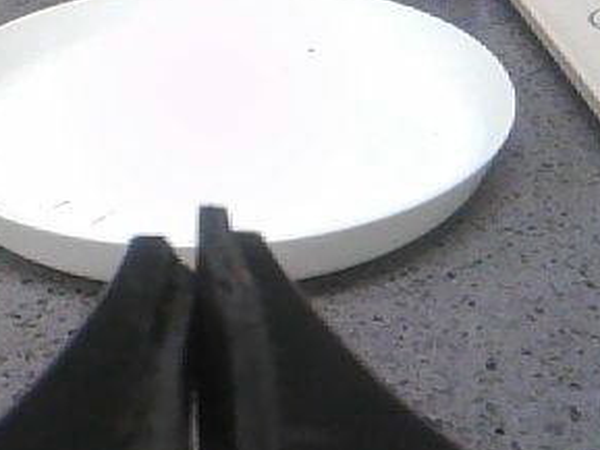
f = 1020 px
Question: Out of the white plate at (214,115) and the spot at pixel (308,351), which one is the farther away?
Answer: the white plate at (214,115)

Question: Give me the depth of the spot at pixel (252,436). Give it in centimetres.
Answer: approximately 8.5 cm

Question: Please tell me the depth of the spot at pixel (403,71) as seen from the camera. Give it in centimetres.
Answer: approximately 36.0 cm

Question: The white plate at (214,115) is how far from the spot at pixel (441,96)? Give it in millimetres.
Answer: approximately 75 mm

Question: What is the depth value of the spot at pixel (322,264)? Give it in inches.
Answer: approximately 10.2 in

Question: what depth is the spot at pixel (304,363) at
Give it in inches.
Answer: approximately 3.6 in

